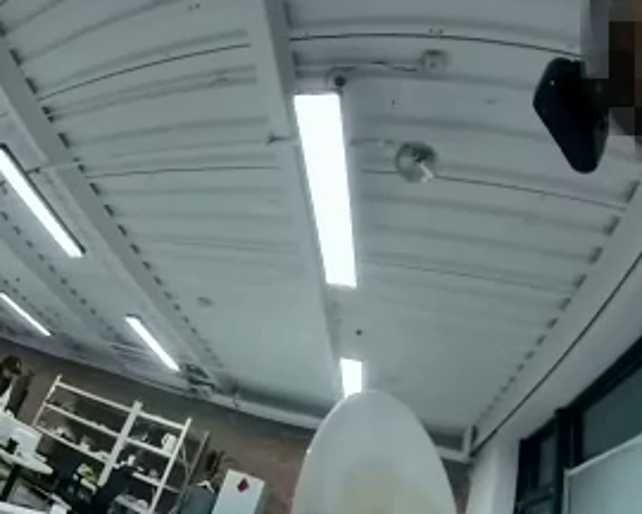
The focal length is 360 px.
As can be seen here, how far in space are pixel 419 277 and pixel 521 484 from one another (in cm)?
253.5

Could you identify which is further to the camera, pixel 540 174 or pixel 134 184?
pixel 134 184

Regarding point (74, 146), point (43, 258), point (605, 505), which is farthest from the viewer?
point (43, 258)

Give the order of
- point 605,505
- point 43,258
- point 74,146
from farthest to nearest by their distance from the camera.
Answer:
point 43,258, point 74,146, point 605,505

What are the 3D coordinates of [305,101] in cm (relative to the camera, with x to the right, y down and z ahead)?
(-5.8, -63.2, 145.6)

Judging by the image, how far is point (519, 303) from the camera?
92.94 inches

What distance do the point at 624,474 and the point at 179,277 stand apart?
3.945m

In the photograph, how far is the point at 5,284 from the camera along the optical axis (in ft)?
14.595

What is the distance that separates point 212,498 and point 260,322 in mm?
2332

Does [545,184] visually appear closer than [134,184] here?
Yes

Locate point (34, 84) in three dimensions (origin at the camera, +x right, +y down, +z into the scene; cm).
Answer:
(-193.1, -131.7, 208.1)

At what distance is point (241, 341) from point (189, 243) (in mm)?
1540

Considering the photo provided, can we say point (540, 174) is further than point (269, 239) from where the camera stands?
No

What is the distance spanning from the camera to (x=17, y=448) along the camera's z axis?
199.9 centimetres

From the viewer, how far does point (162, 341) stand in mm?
4189

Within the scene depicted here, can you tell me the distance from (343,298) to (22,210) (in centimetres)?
348.3

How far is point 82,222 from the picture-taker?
9.014 feet

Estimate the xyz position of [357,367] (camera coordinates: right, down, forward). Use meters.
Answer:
(0.324, 0.938, 2.959)

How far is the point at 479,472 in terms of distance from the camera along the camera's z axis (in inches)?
137.60

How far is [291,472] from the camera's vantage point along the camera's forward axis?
4.144 m

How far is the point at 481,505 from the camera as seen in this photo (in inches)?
119.66

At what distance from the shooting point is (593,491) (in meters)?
1.822

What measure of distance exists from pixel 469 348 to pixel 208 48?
2824 millimetres
